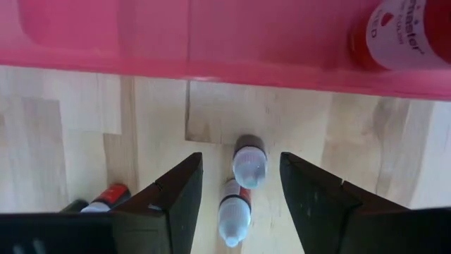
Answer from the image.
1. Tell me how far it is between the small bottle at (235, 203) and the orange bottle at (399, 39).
roughly 101mm
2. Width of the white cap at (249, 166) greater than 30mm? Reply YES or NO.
NO
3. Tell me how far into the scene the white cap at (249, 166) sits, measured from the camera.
roughly 109mm
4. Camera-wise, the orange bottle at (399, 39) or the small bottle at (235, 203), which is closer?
the orange bottle
